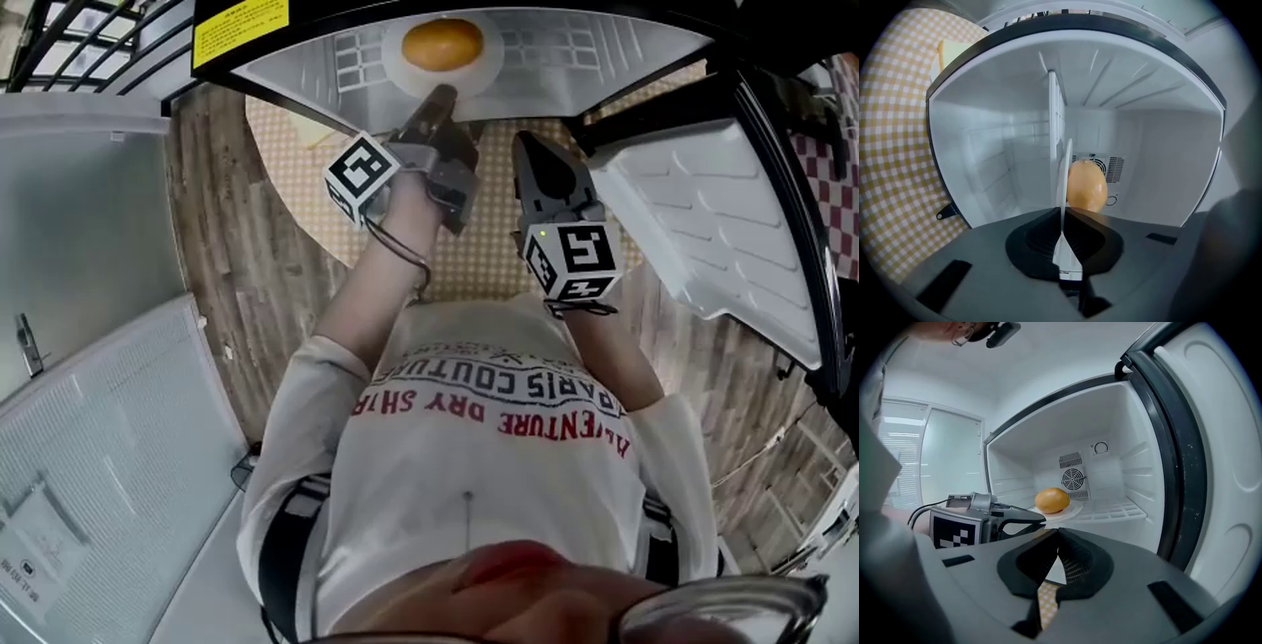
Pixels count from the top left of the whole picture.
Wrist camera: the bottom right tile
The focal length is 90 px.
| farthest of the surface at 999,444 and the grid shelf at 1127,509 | surface at 999,444 |
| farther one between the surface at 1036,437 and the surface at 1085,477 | surface at 1085,477 |
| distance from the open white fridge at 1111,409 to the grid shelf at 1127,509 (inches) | 9.1 |
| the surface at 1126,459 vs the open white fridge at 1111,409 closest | open white fridge at 1111,409 |
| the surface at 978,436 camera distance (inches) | 47.3 |
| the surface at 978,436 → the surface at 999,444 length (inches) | 64.9 |
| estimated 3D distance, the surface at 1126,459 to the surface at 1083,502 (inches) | 7.9 |
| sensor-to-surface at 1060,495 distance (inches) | 8.9 |
